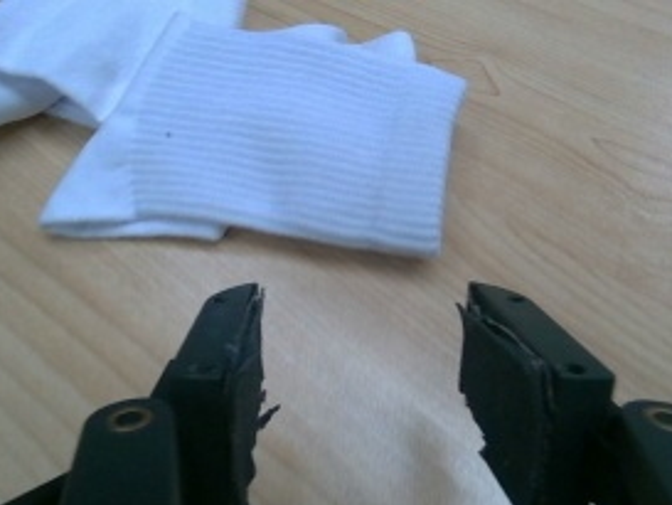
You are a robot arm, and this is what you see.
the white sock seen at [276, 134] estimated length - 11.9 centimeters
